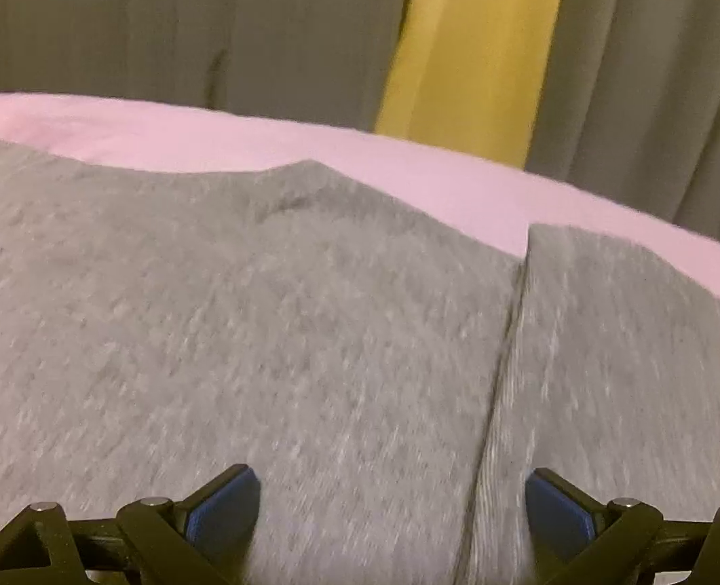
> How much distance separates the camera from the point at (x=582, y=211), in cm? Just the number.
38.2
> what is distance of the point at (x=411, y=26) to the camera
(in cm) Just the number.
90.5
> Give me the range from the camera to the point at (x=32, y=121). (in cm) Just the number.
39.4
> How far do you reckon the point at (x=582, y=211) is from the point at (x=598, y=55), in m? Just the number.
0.716
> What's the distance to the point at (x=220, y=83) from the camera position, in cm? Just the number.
103.0
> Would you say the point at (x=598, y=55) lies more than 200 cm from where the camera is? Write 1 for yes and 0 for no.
0
